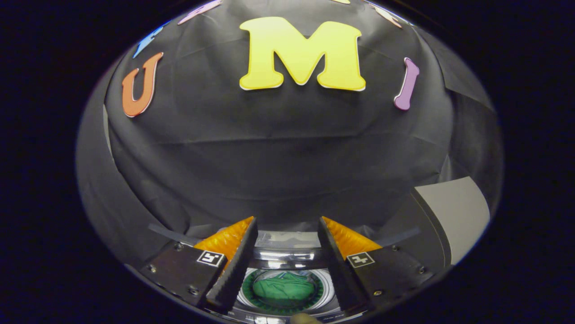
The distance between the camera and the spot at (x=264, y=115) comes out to 37.2 cm.
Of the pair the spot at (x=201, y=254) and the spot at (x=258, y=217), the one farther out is the spot at (x=258, y=217).
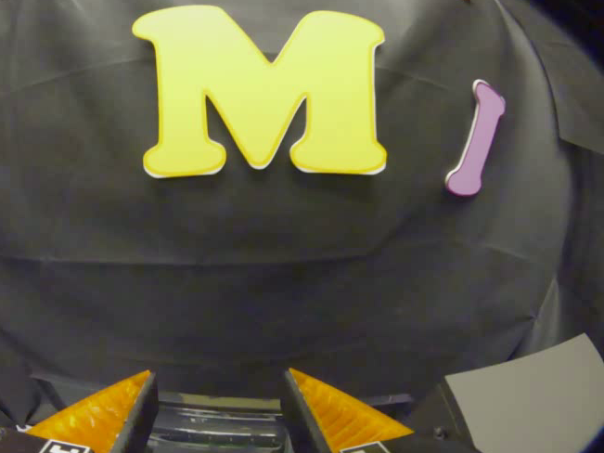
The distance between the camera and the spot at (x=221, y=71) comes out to 33.1 cm.
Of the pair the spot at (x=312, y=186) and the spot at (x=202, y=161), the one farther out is the spot at (x=312, y=186).
